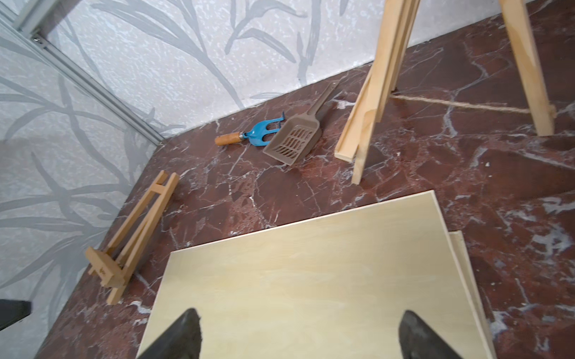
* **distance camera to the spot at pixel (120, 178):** 79 cm
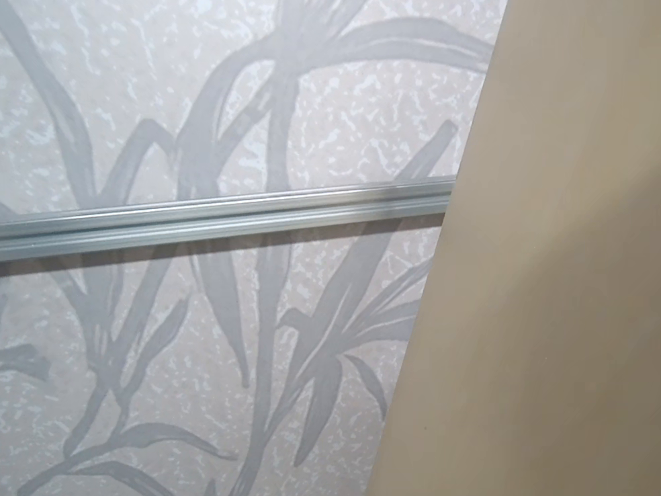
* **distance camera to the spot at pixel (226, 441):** 53 cm
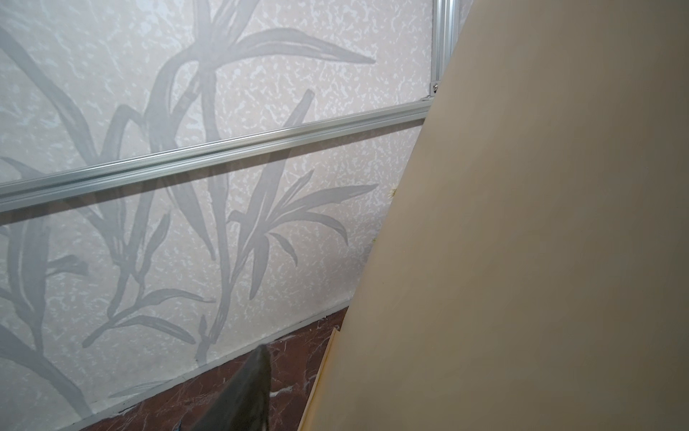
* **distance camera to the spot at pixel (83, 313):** 41 cm
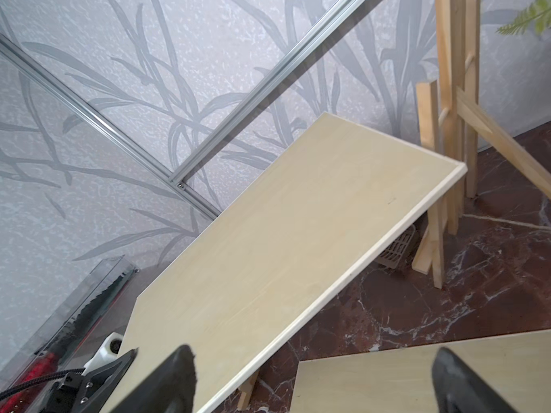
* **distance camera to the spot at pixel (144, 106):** 81 cm
